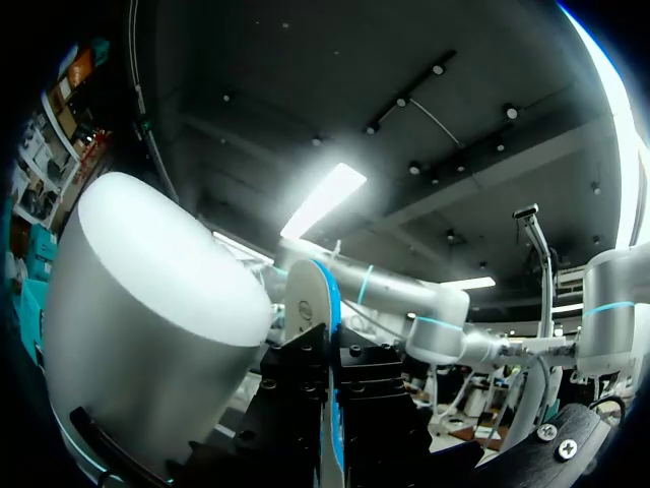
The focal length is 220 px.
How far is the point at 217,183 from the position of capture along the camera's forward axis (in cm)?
323.8

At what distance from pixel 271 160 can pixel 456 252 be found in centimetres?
310.5

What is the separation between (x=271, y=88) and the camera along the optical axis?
1.58m

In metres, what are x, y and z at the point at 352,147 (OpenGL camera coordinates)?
(0.227, 1.063, -2.063)

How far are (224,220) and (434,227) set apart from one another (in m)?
3.94

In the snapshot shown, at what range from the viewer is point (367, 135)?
187.8 cm

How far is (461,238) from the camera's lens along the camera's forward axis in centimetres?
274.5

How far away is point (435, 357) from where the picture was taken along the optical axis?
0.40 meters

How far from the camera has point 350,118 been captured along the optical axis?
1749 millimetres

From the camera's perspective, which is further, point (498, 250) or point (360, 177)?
point (498, 250)

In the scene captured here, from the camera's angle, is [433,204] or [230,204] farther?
[230,204]

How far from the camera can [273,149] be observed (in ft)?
7.71

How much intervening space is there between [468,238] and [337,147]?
222.2 centimetres

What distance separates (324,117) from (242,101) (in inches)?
36.98

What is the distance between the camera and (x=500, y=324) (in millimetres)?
4052

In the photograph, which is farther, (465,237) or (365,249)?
(365,249)

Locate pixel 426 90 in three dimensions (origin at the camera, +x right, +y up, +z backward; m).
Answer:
(0.756, 1.265, -1.242)

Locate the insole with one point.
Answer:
[306, 299]
